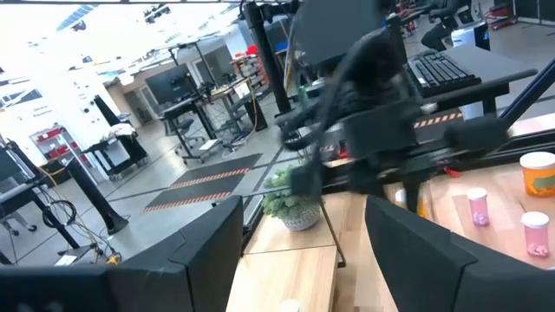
- What side-to-side motion aligns the claw with the small bottle at 534,219?
- 12.7 in right
- How much farther forward along the gripper's pointing direction is the small bottle at 534,219 than the fingertips?
- 8.7 in
